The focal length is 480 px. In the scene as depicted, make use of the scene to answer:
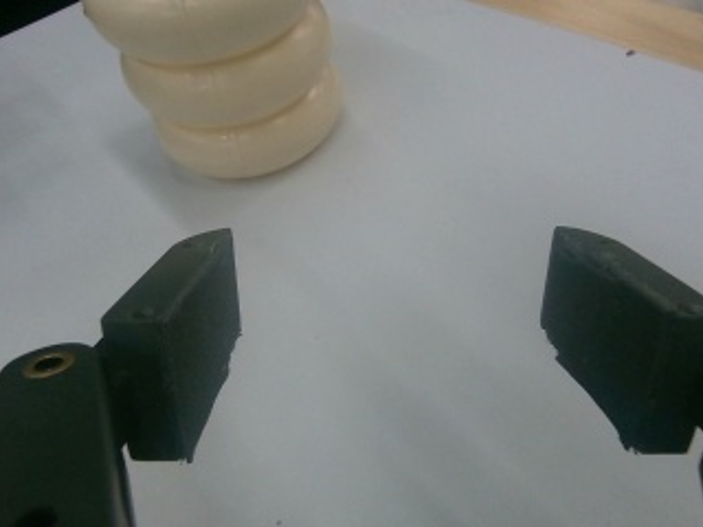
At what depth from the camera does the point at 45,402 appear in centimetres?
6.1

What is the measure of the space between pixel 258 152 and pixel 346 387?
0.402 ft

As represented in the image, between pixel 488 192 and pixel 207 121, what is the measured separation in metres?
0.135

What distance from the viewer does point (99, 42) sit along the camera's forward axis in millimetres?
370

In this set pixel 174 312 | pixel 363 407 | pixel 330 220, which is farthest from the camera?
pixel 330 220

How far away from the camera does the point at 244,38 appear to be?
0.190 meters

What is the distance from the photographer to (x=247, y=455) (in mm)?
169

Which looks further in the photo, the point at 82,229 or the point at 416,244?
the point at 82,229

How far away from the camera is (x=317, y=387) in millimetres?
180

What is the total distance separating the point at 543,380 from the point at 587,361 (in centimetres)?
9.0

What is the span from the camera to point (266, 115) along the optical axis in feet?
0.727

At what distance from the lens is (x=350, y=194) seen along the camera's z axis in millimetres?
238

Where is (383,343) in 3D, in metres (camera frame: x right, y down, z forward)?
(0.013, 0.031, 0.187)

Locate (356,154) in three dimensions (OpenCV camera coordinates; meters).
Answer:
(0.003, -0.058, 0.254)

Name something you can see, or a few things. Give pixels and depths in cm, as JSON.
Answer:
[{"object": "pot", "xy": [227, 82], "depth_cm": 20.4}]

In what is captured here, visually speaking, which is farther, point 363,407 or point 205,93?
point 205,93

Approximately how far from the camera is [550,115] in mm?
254

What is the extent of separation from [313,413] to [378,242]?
3.22 inches
